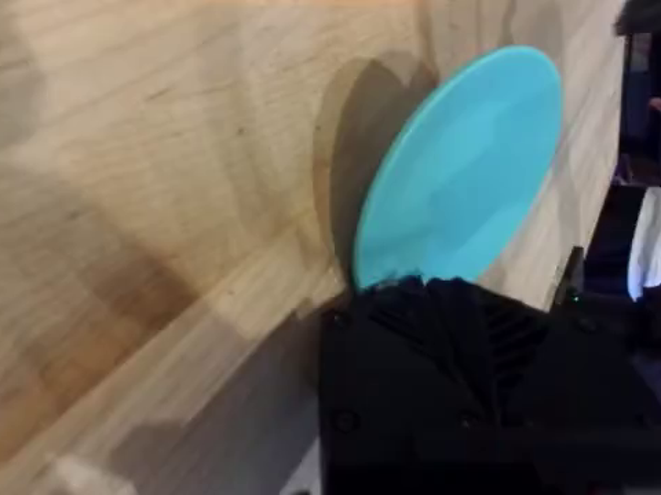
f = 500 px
[request] Tell me the distance between the camera and the point at (59, 24). A rough figure will do. Answer in a sentence.
[reply] The point at (59, 24) has a depth from the camera of 9 centimetres.
[request] the point at (322, 389) further from lens than the point at (302, 385)
Write 1 for yes and 0 for no.
[reply] 0
[request] Find how much deeper the point at (419, 250) is than the point at (260, 387) in this image. A rough figure will do. Answer in a sentence.
[reply] Measured from the camera, the point at (419, 250) sits behind the point at (260, 387) by 5 centimetres.
[request] Is the camera more than 10 centimetres away from the point at (517, 147)? Write 1 for yes and 0 for no.
[reply] 1
